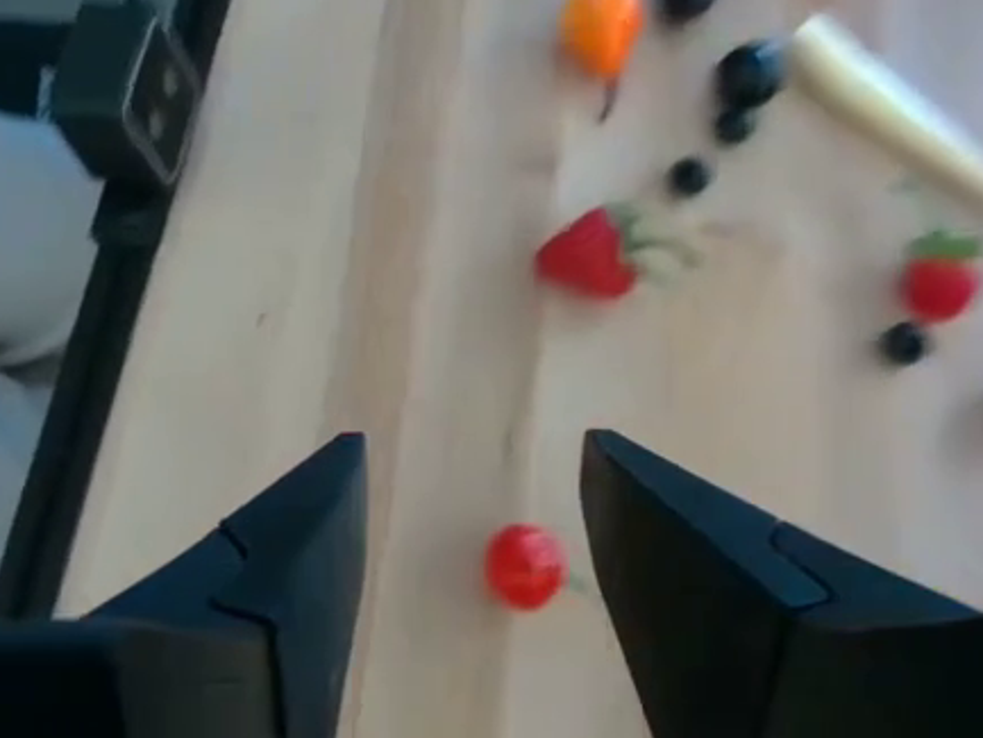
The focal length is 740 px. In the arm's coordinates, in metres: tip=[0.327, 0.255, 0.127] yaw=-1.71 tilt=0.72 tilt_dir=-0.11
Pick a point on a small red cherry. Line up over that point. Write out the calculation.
Small red cherry: pixel (527, 559)
Going straight down, the gripper lands at: (461, 550)
Gap right in the image ≈ 0.019 m
Gap up in the image ≈ -0.004 m
Image right, in the arm's axes = (cos(yaw), sin(yaw)) = (cos(-1.71), sin(-1.71)) = (-0.139, -0.990)
Image up, in the arm's axes = (-sin(yaw), cos(yaw)) = (0.990, -0.139)
Move = gap right × image right + gap up × image up = 0.019 × (-0.139, -0.990) + (-0.004) × (0.990, -0.139) = (-0.007, -0.018) m
New position = tip + move = (0.327, 0.255) + (-0.007, -0.018) = (0.320, 0.237) m
Length of the move = √((-0.007)² + (-0.018)²) = 0.019 m
Lined up already (within 0.02 m)? 0.019 < 0.02, so yes
